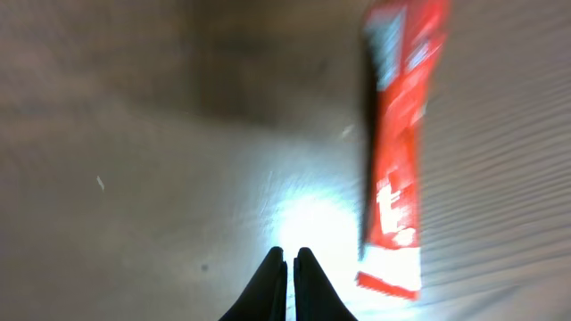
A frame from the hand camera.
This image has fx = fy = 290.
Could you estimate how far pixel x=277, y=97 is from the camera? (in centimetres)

approximately 14.5 centimeters

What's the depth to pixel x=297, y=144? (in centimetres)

approximately 15.1 centimeters

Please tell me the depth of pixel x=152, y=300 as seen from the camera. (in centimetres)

approximately 17.4 centimeters

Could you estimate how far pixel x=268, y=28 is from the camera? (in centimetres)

approximately 13.7 centimeters

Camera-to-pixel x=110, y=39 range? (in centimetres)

approximately 13.6 centimeters

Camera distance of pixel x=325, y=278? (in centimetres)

approximately 7.2 centimeters

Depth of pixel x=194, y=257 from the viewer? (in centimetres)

approximately 16.7 centimeters

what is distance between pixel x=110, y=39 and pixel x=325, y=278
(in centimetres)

approximately 14.3 centimeters

